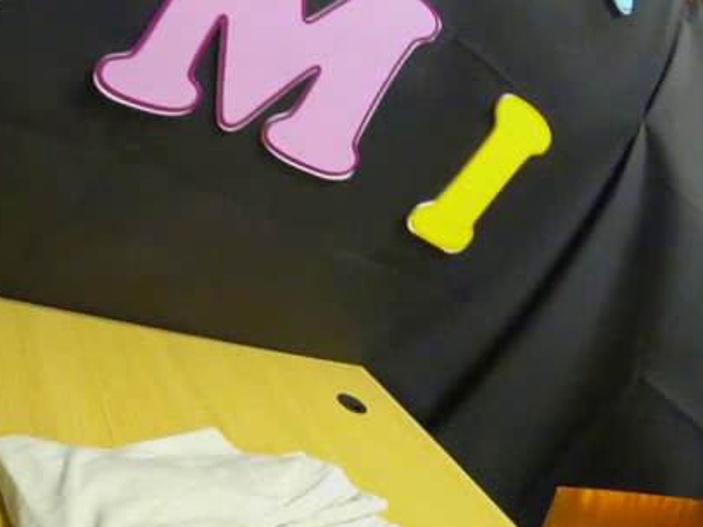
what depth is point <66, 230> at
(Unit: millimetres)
That's 544 mm.
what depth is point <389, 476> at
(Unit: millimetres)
That's 698 mm.
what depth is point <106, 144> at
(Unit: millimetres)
That's 504 mm.
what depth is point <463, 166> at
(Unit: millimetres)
That's 766 mm.
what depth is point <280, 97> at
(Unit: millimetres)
That's 557 mm.
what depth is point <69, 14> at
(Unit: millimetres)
That's 403 mm.
